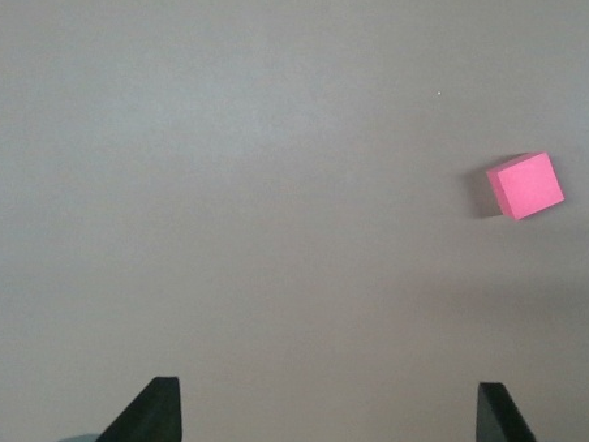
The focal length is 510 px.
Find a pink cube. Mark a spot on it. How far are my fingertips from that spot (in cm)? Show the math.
Where the fingertips would meet: at (329, 410), depth: about 16.4 cm
Pink cube: at (527, 187), depth: about 57.0 cm
Forward = object depth - fingertip depth = 57.0 - 16.4 = 40.6 cm
Right of the fingertips: about 19.8 cm
Down from the fingertips: about -9.9 cm
Total distance = sqrt(forward^2 + right^2 + down^2) = sqrt(40.6^2 + 19.8^2 + (-9.9)^2) = 46.2 cm
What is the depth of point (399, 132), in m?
0.624
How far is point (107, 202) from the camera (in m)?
0.653
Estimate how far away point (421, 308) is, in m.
0.651
